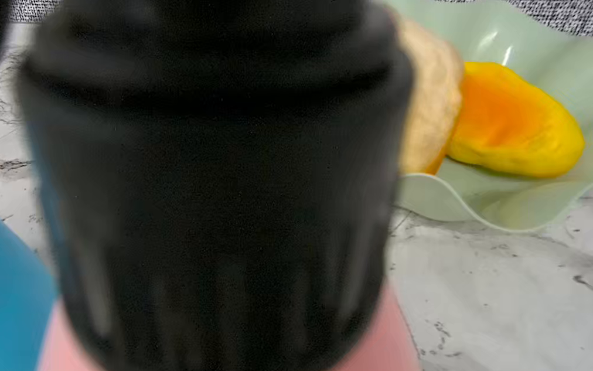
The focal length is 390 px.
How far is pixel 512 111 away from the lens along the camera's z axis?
0.262 metres

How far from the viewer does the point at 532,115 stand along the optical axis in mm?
255

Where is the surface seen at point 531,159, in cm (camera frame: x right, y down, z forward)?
(13.5, -1.4, 25.4)

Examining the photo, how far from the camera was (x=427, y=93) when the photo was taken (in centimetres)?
23.5

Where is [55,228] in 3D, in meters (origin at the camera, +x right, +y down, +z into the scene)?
(-0.029, 0.005, 0.044)

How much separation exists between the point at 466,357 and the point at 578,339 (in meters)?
0.058

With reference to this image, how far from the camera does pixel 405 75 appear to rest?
73 mm

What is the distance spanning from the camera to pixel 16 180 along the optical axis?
266mm

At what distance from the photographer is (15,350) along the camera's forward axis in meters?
0.149

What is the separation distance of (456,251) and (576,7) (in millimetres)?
345

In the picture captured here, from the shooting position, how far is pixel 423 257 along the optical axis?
24.5 cm

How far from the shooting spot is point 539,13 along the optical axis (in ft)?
1.482

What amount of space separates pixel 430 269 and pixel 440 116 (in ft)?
0.268

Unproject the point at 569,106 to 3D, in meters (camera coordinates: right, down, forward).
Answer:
(0.176, -0.048, 0.286)

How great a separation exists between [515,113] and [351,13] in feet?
0.804

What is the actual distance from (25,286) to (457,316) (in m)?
0.210

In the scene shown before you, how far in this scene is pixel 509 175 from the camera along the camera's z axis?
27.1 cm
